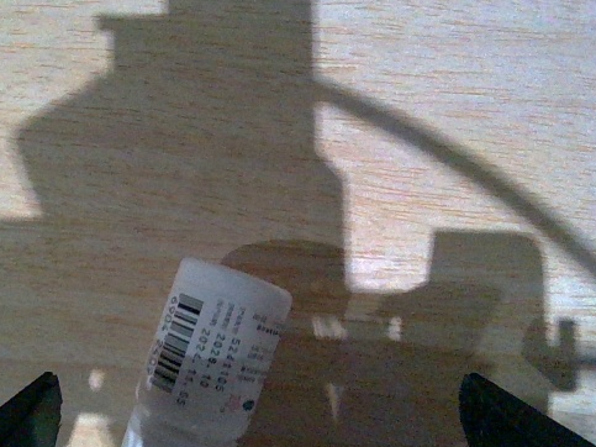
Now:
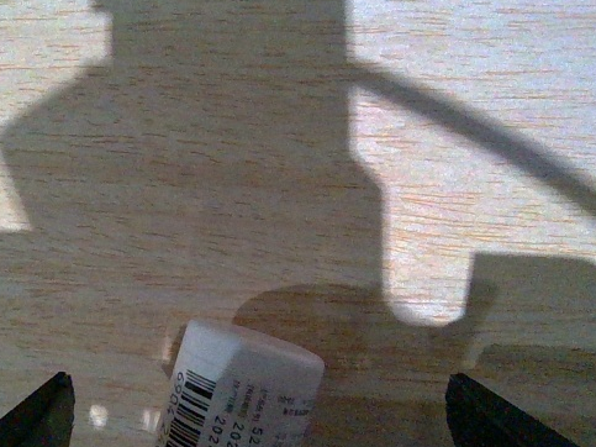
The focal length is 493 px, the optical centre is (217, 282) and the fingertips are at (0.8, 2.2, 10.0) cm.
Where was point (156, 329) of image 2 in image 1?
[152, 273]
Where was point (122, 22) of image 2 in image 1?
[127, 27]
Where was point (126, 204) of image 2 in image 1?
[130, 167]
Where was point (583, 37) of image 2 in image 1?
[511, 47]
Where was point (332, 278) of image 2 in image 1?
[302, 235]
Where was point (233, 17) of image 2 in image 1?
[228, 15]
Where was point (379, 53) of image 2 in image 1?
[347, 51]
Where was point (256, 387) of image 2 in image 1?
[236, 305]
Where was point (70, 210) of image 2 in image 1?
[82, 171]
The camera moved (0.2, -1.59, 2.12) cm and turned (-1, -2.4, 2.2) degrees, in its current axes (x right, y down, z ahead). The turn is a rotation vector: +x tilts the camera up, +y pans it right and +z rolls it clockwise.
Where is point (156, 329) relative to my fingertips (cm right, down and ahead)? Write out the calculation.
Match in image 1: (152, 273)
Lens distortion: small
With the camera's turn undone = (152, 273) rotated by (1, 2.4, -2.2) degrees = (172, 267)
Shift in y = 267 − 329 = -62 px
Pixels from centre = 267 − 282 = -15 px
Depth = (focal length × move down − pixels from centre × move ahead) / shift = (493 × (-1.59) − (-15) × 2.12) / (-62) = (-783.87 − (-31.8)) / (-62) = -752.07 / (-62) = 12.1 cm
Right of the camera = (x − centre x) × depth / focal length = (156 − 217) × 12.1 / 493 = -1.5 cm
Down from the camera = (y − centre y) × depth / focal length = (329 − 282) × 12.1 / 493 = 1.2 cm
Offset = (right, down, depth) − fingertips = (-1.5, 1.2, 12.1) − (0.8, 2.2, 10.0) = (-2.3, -1.0, 2.1) cm
Would the fingertips close on that exact spot? no
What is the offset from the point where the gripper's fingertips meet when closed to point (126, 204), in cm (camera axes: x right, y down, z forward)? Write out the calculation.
Match in image 1: (130, 167)
Lens distortion: small
With the camera's turn undone = (130, 167) rotated by (1, 2.4, -2.2) degrees = (146, 162)
Shift in y = 162 − 204 = -42 px
Pixels from centre = 162 − 282 = -120 px
Depth = (focal length × move down − pixels from centre × move ahead) / shift = (493 × (-1.59) − (-120) × 2.12) / (-42) = (-783.87 − (-254.4)) / (-42) = -529.47 / (-42) = 12.6 cm
Right of the camera = (x − centre x) × depth / focal length = (126 − 217) × 12.6 / 493 = -2.3 cm
Down from the camera = (y − centre y) × depth / focal length = (204 − 282) × 12.6 / 493 = -2.0 cm
Offset = (right, down, depth) − fingertips = (-2.3, -2.0, 12.6) − (0.8, 2.2, 10.0) = (-3.1, -4.2, 2.6) cm
Would the fingertips close on that exact spot? no
